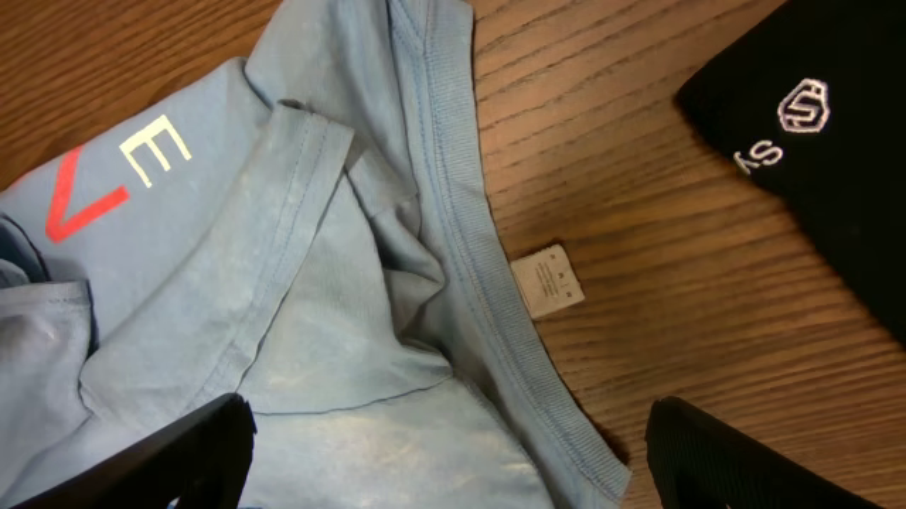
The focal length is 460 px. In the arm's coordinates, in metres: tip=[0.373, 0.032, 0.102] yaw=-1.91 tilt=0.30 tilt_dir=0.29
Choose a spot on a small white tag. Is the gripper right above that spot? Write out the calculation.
Small white tag: at (542, 270)
Going straight down, the gripper lands at: (495, 286)
Offset right in the picture ≈ 0.020 m
Offset up in the picture ≈ 0.008 m
Picture right, in the arm's axes = (cos(yaw), sin(yaw)) = (cos(-1.91), sin(-1.91)) = (-0.333, -0.943)
Picture up, in the arm's axes = (-sin(yaw), cos(yaw)) = (0.943, -0.333)
Move = offset right × picture right + offset up × picture up = 0.020 × (-0.333, -0.943) + 0.008 × (0.943, -0.333) = (0.001, -0.022) m
Goal = tip + move = (0.373, 0.032) + (0.001, -0.022) = (0.374, 0.010) m
Distance to move = √(0.001² + (-0.022)²) = 0.022 m
Lined up (within 0.02 m)? 0.022 ≥ 0.02, so no
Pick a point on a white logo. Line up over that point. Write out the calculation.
White logo: at (803, 112)
Going straight down, the gripper lands at: (495, 286)
Offset right in the picture ≈ 0.103 m
Offset up in the picture ≈ 0.071 m
Picture right, in the arm's axes = (cos(yaw), sin(yaw)) = (cos(-1.91), sin(-1.91)) = (-0.333, -0.943)
Picture up, in the arm's axes = (-sin(yaw), cos(yaw)) = (0.943, -0.333)
Move = offset right × picture right + offset up × picture up = 0.103 × (-0.333, -0.943) + 0.071 × (0.943, -0.333) = (0.033, -0.121) m
Goal = tip + move = (0.373, 0.032) + (0.033, -0.121) = (0.406, -0.089) m
Distance to move = √(0.033² + (-0.121)²) = 0.125 m
Lined up to begin with (within 0.02 m)? 0.125 ≥ 0.02, so no
